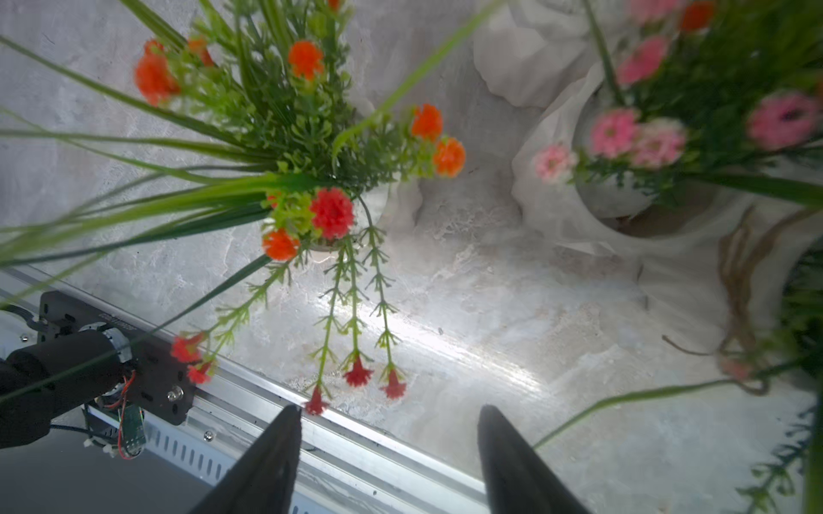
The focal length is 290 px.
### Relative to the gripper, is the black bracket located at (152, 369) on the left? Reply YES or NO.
YES

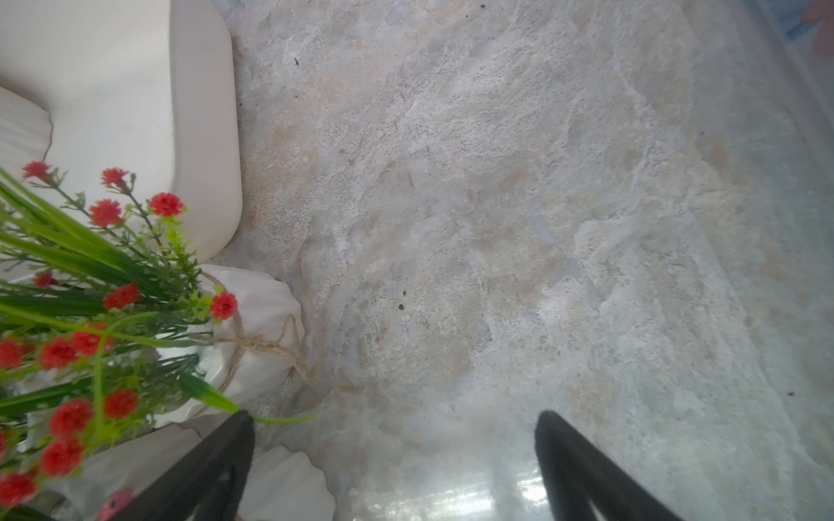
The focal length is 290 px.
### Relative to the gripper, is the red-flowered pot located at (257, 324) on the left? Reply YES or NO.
YES

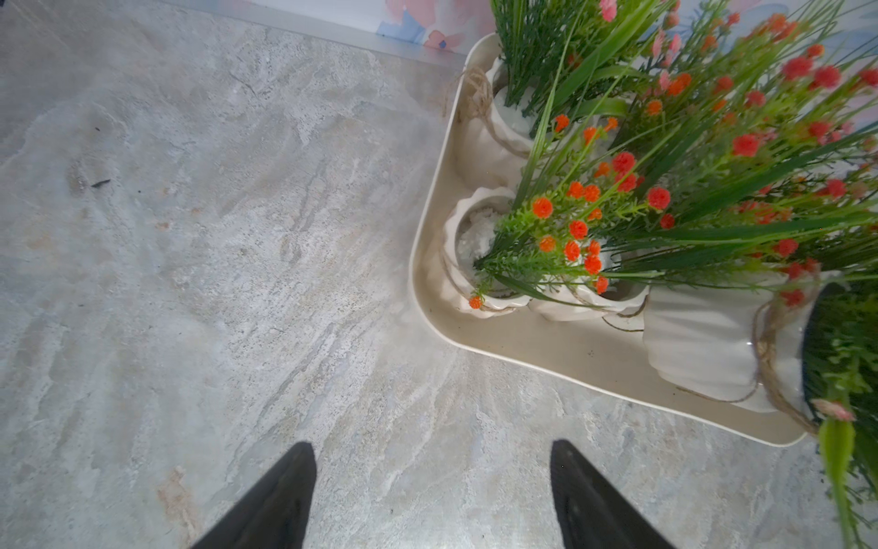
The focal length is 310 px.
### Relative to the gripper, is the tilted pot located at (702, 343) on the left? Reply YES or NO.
NO

